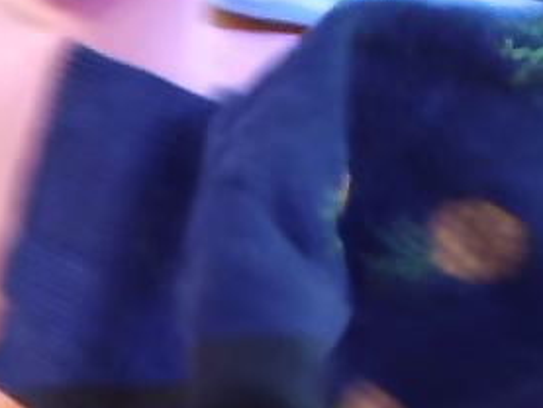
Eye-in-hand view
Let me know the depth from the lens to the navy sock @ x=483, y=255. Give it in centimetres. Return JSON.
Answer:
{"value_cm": 16.9}
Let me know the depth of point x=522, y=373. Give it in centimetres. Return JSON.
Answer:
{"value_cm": 16.5}
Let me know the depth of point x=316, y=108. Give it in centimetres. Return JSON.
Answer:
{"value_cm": 15.2}
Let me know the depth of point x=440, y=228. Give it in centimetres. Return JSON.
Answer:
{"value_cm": 17.1}
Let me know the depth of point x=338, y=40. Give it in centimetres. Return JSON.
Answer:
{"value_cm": 16.8}
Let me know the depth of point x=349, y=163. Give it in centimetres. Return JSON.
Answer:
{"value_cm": 17.2}
